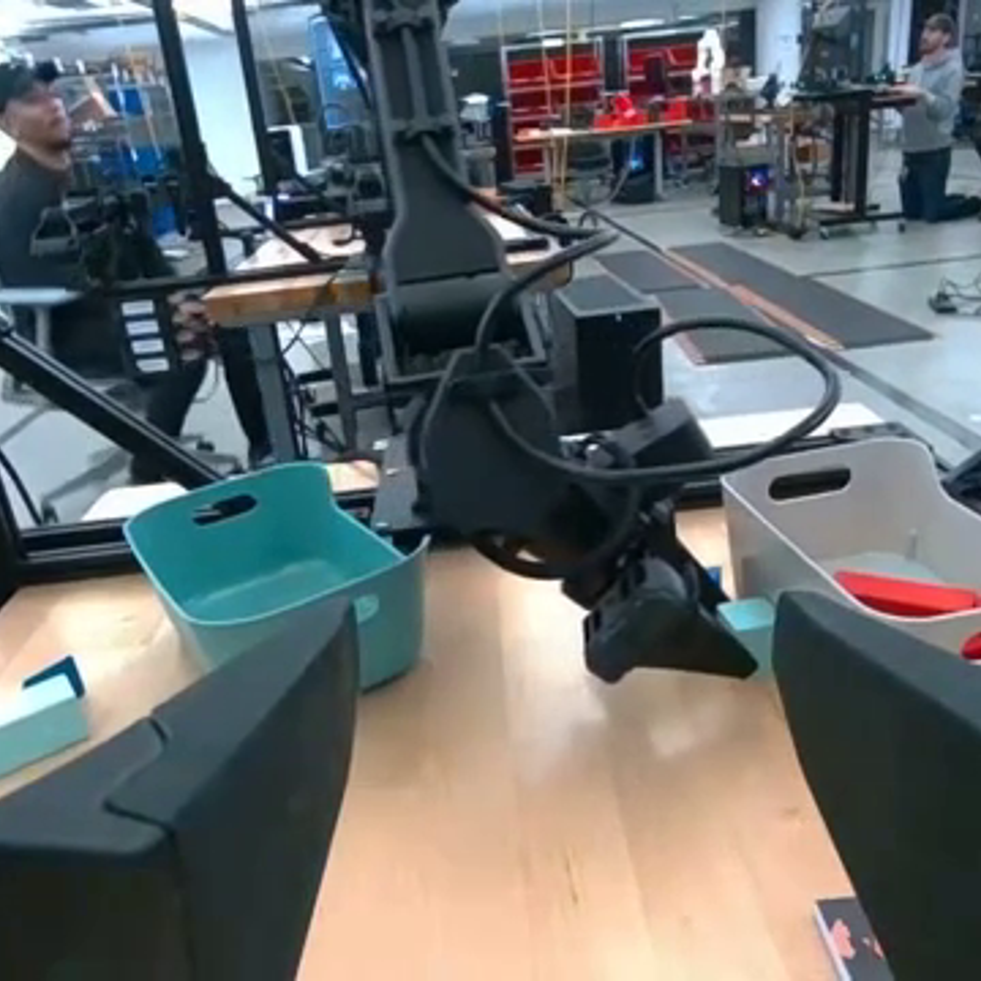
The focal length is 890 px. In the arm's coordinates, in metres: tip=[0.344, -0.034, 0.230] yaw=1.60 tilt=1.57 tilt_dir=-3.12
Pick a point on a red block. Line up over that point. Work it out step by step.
Red block: at (916, 595)
Going straight down, the gripper lands: below the image
Gap right in the image ≈ 0.200 m
Gap up in the image ≈ 0.328 m
Image right, in the arm's axes = (cos(yaw), sin(yaw)) = (cos(1.60), sin(1.60)) = (-0.029, 1.000)
Image up, in the arm's axes = (-sin(yaw), cos(yaw)) = (-1.000, -0.029)
Move = gap right × image right + gap up × image up = 0.200 × (-0.029, 1.000) + 0.328 × (-1.000, -0.029) = (-0.334, 0.190) m
New position = tip + move = (0.344, -0.034) + (-0.334, 0.190) = (0.010, 0.156) m
Length of the move = √((-0.334)² + 0.190²) = 0.384 m
Lined up before moving (within 0.02 m)? 0.384 ≥ 0.02, so no
